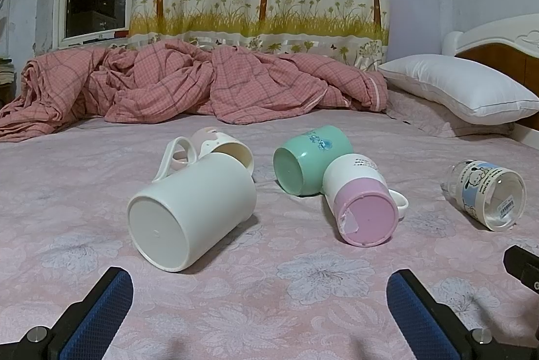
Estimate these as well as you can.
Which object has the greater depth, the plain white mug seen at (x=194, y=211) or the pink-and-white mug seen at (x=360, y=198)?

The pink-and-white mug is further away.

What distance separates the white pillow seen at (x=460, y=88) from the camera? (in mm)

Somewhere near 745 millimeters.

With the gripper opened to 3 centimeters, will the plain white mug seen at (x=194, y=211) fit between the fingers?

No

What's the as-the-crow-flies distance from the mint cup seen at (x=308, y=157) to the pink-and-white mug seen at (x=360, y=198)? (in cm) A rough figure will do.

Best guess: 12 centimeters.

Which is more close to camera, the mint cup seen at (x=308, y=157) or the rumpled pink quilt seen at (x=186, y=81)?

Pretty sure it's the mint cup.

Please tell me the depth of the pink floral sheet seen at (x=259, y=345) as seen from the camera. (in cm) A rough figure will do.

17 centimeters.

